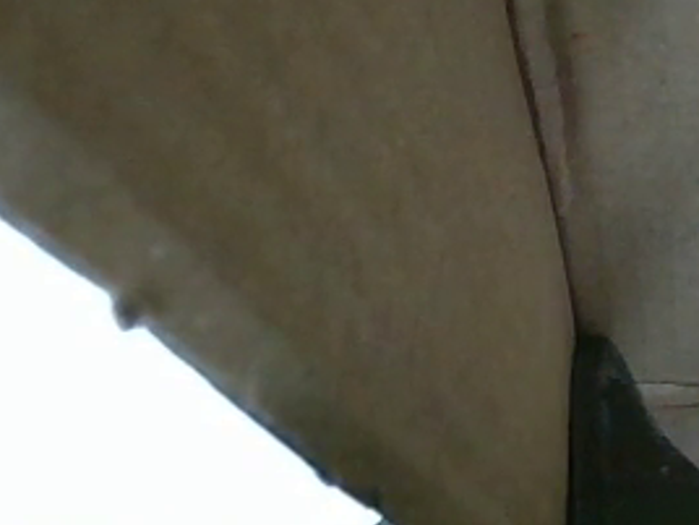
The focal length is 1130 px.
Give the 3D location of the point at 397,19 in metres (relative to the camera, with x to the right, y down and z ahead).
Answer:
(0.004, -0.021, 0.098)

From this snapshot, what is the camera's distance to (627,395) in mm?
123

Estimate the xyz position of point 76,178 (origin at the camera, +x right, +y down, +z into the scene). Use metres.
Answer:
(-0.013, -0.004, 0.061)

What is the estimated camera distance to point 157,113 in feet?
0.219

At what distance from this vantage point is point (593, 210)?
160 millimetres

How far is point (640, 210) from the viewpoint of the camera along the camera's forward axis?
0.524ft

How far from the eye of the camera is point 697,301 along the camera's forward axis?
17.5 cm

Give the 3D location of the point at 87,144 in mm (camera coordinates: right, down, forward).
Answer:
(-13, -6, 61)

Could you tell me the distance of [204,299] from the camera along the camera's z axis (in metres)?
0.067

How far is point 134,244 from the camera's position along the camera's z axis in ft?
0.209

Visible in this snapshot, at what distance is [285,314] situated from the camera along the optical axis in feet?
0.236

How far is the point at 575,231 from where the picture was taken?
0.537 ft
